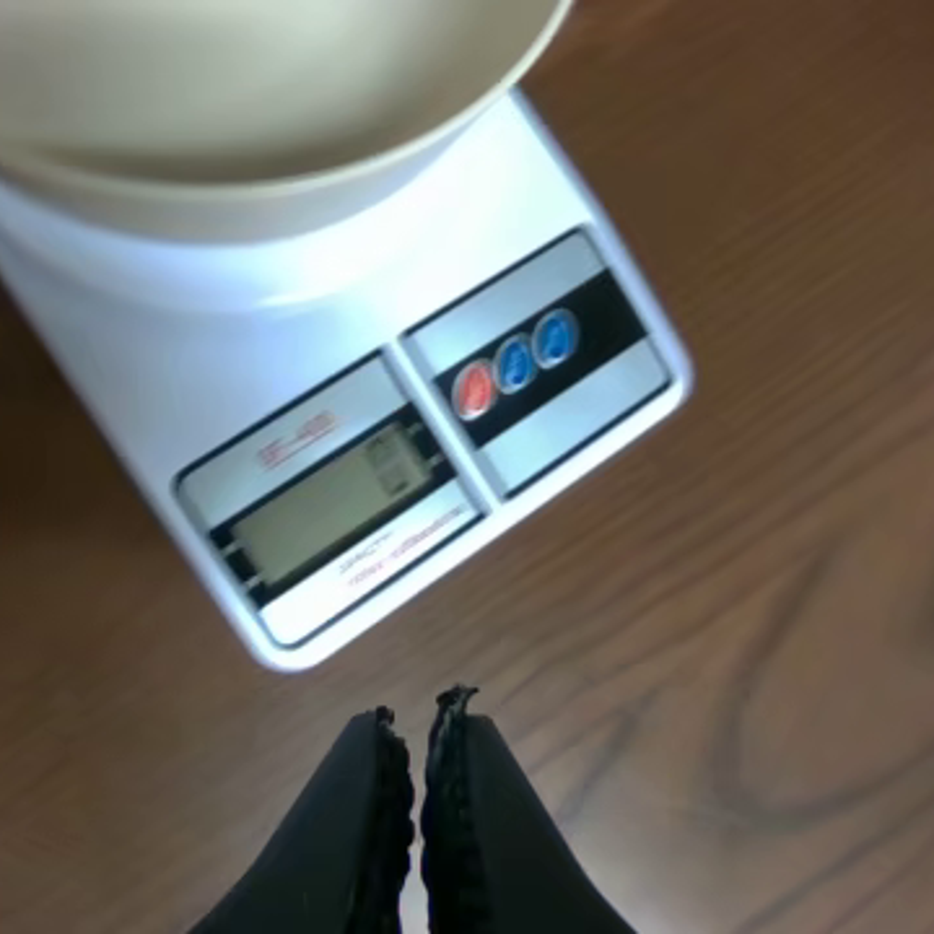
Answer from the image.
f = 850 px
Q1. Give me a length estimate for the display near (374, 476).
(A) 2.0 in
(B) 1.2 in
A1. A

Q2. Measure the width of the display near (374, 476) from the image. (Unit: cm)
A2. 1.9 cm

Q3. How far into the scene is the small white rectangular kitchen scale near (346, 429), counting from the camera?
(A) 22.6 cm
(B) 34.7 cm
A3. A

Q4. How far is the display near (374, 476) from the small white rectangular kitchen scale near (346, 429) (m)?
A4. 0.015 m

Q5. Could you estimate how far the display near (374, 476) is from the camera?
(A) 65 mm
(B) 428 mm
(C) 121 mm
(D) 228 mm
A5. D

